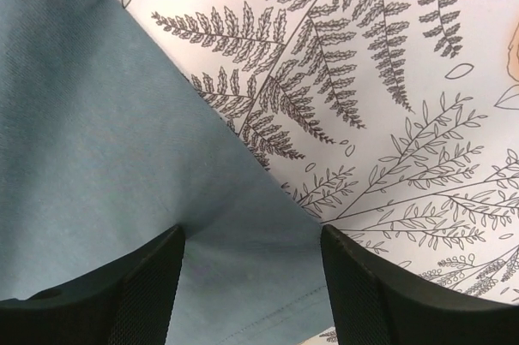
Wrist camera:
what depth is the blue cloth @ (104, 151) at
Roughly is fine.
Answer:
0.13 m.
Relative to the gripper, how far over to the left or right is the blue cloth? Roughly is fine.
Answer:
Left: 0.06 m.
